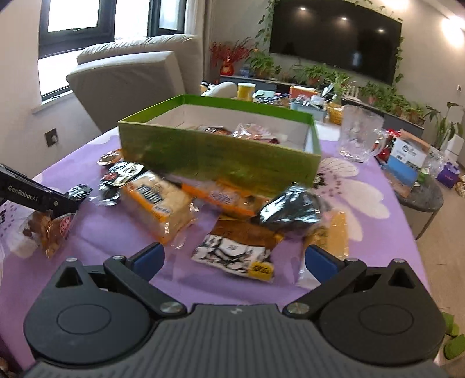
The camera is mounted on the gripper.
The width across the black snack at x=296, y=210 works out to 5.1 cm.
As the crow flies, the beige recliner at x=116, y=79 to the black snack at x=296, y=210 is 75.8 cm.
